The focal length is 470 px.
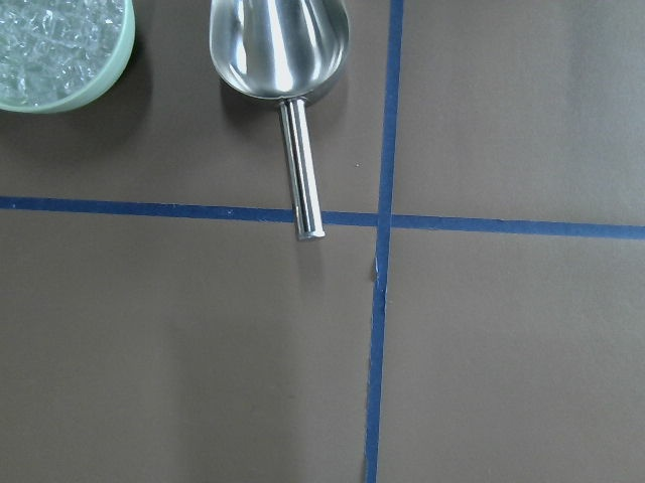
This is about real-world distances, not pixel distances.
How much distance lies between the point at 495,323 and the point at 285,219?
177 mm

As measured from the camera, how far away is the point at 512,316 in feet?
1.153

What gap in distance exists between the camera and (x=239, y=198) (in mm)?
358

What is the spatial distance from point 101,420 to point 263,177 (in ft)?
0.739

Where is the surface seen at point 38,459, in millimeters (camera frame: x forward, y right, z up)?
(359, -221, -171)

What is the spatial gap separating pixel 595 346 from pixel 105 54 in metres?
0.413

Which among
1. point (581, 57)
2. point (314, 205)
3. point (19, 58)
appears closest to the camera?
point (314, 205)

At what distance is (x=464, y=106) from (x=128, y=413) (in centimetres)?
34.8

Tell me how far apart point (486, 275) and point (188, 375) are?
239 mm

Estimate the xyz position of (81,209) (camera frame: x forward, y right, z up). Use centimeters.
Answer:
(36.0, -18.8, 2.3)

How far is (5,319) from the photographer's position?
361 millimetres

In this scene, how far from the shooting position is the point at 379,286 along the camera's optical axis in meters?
0.354

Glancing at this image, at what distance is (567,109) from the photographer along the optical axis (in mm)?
352

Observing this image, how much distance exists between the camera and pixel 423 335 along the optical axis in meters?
0.353

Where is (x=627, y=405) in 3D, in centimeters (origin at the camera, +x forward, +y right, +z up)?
(34.9, 22.8, -12.4)

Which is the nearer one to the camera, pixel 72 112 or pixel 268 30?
pixel 268 30

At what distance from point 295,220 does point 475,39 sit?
199mm

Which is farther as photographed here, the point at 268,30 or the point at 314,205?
the point at 268,30

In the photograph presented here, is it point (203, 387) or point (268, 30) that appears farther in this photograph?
point (203, 387)

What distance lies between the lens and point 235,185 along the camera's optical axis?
358 mm

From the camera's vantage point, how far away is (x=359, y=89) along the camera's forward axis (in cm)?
35.6

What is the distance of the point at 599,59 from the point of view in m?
0.351

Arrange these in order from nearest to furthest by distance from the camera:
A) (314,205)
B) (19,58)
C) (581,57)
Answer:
(314,205)
(19,58)
(581,57)
